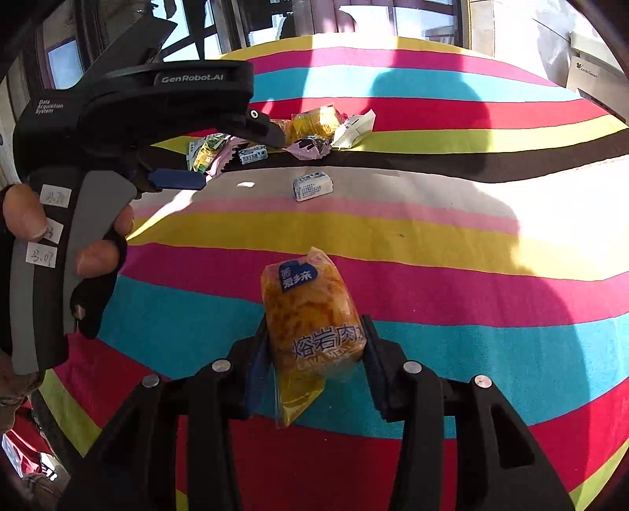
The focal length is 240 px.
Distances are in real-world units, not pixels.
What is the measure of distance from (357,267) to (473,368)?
0.315 ft

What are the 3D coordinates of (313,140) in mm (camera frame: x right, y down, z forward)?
(-3, -136, 249)

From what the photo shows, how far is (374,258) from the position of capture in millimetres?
160

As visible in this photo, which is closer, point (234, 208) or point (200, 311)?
point (200, 311)

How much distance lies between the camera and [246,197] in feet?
0.752

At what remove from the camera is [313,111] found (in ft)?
0.856

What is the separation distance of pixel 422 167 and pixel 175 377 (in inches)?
11.42

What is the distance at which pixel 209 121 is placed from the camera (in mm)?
100

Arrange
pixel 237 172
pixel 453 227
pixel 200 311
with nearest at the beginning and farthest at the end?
pixel 200 311 → pixel 453 227 → pixel 237 172

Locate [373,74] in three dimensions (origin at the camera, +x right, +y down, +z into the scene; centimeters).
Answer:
(8.6, -28.3, 27.9)

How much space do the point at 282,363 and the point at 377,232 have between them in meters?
0.122

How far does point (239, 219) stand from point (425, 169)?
199 mm

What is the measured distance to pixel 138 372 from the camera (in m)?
0.118

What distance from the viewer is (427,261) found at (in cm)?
15.2

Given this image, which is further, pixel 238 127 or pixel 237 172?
pixel 237 172

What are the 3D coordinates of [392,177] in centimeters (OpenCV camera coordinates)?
(7.6, -8.4, 22.4)

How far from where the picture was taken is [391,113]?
0.279 metres

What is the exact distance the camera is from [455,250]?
155 mm

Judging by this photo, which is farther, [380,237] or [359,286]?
[380,237]

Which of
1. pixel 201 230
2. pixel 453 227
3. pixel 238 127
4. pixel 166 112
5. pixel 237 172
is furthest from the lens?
pixel 237 172

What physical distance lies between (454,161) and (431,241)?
141mm

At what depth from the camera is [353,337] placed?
3.50 inches

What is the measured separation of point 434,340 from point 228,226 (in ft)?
0.592
